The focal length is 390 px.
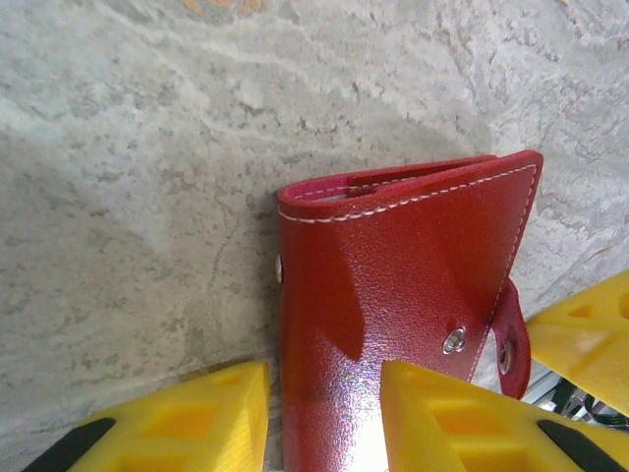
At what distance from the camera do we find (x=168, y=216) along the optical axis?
68 millimetres

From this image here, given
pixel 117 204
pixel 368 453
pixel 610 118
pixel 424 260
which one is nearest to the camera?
pixel 117 204

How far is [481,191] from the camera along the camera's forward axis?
0.297 ft

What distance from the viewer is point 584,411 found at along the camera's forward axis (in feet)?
1.106

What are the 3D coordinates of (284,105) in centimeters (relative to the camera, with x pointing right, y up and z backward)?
(-0.6, 2.4, -7.2)

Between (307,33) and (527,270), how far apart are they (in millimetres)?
149

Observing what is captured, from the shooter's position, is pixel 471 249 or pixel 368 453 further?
pixel 368 453

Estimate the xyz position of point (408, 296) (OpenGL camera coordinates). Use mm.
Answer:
(21, -14, -91)

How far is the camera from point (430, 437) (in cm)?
5.8

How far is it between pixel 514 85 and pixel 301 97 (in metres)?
0.071

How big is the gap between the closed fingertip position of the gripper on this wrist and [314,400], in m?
0.005

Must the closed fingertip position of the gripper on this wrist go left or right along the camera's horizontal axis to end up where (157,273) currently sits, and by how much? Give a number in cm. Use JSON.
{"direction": "left", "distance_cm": 3.1}

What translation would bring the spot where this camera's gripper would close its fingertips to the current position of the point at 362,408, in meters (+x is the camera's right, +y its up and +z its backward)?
(0.010, -0.012, -0.012)

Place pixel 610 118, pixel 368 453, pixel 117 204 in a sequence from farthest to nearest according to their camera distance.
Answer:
1. pixel 610 118
2. pixel 368 453
3. pixel 117 204

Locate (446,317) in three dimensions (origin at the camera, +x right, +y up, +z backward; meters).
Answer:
(0.035, -0.022, -0.105)

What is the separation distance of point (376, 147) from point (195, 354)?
62 mm

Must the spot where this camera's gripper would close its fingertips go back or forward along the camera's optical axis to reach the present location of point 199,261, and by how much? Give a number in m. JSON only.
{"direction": "back", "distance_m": 0.018}

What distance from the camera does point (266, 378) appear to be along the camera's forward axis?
0.089 m

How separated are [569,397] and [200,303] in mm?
342

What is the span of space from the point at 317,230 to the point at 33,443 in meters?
0.066

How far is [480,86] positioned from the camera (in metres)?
0.101

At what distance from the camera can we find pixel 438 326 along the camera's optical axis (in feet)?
0.344

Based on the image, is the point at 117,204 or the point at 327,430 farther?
the point at 327,430

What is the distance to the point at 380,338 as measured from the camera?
9.2 centimetres

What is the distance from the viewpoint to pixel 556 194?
155mm

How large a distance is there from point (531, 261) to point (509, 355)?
6.7 cm

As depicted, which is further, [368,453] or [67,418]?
[368,453]
